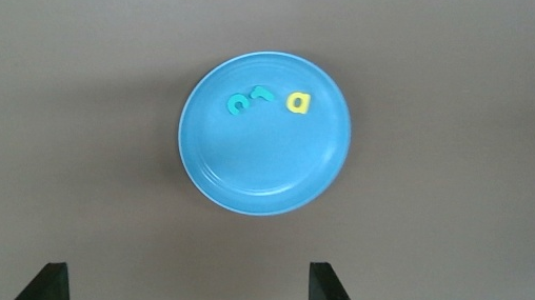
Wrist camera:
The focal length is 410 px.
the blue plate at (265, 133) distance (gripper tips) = 33.0 cm
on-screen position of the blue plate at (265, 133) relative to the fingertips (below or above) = above
